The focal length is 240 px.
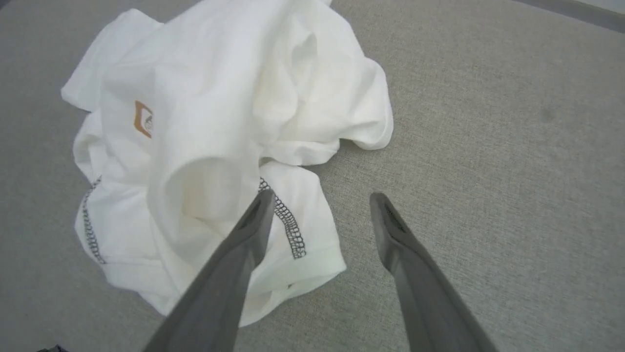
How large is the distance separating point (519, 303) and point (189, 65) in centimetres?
22.2

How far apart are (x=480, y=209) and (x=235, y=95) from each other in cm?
17.1

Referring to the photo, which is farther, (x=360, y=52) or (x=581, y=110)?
(x=581, y=110)

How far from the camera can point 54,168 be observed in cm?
19.5

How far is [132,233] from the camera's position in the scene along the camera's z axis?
0.132 metres

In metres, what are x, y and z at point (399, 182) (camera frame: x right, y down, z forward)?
(0.062, 0.006, 0.173)

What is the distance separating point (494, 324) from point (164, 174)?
195 millimetres

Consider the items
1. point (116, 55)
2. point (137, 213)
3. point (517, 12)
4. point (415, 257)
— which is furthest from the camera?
point (517, 12)

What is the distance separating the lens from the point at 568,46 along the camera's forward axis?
0.768ft

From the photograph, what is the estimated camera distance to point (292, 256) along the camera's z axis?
0.130 meters

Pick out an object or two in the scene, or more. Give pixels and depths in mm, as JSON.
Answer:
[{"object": "garment", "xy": [220, 97], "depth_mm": 87}]

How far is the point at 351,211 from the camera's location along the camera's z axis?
0.167 meters

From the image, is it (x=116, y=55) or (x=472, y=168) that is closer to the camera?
(x=472, y=168)

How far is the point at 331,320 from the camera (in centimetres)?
14.7

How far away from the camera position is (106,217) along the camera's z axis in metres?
0.132

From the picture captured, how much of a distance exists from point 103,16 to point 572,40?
1.710ft

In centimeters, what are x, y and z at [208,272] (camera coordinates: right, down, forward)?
(-2.9, 2.7, 6.6)

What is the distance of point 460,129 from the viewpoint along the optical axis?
18.8 cm
